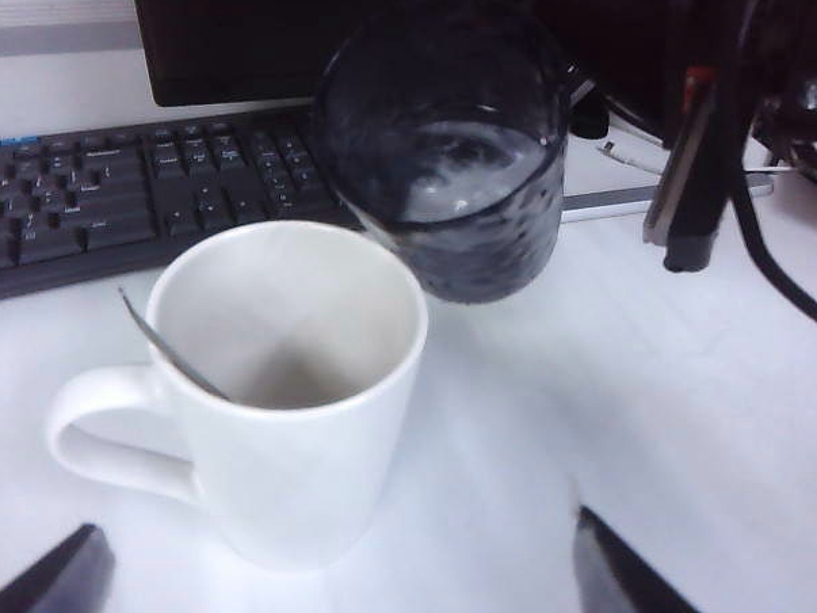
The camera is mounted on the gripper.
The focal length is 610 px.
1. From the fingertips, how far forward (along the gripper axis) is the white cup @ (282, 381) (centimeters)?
Something like 14.7 cm.
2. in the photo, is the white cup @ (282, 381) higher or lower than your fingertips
In the photo, the white cup @ (282, 381) appears higher than the fingertips.
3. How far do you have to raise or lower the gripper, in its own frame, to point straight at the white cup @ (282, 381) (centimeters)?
The gripper should go 8.4 cm down.
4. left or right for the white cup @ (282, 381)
Left, no doubt.
